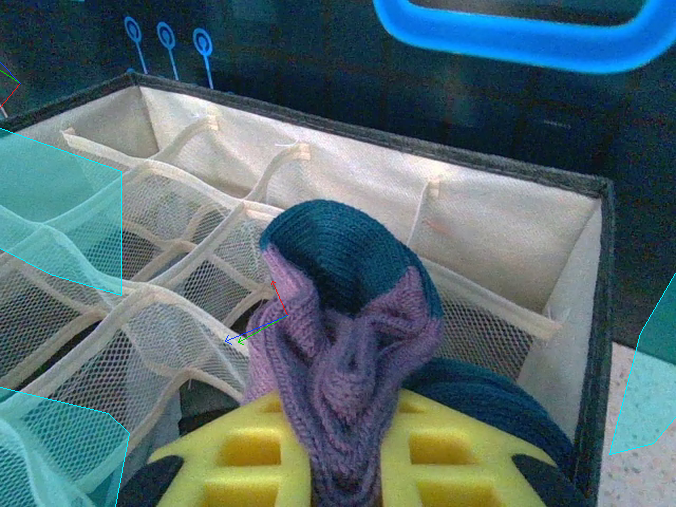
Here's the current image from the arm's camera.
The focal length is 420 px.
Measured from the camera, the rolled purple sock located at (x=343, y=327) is 8.7 centimetres away.
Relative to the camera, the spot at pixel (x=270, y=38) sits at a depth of 25.0 centimetres.
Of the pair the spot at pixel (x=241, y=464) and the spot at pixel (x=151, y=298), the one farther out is the spot at pixel (x=151, y=298).
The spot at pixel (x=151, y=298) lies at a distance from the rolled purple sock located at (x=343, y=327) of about 10.9 centimetres.
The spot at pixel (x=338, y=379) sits 7.1 centimetres from the camera.
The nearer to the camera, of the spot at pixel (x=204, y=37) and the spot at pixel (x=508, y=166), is the spot at pixel (x=508, y=166).
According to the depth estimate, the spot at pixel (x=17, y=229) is 18.9 centimetres from the camera.
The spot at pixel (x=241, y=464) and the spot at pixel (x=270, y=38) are 24.8 centimetres apart.
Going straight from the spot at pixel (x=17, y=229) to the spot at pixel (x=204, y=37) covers 17.3 centimetres.
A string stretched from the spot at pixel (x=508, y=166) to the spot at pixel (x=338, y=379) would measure 15.0 centimetres.
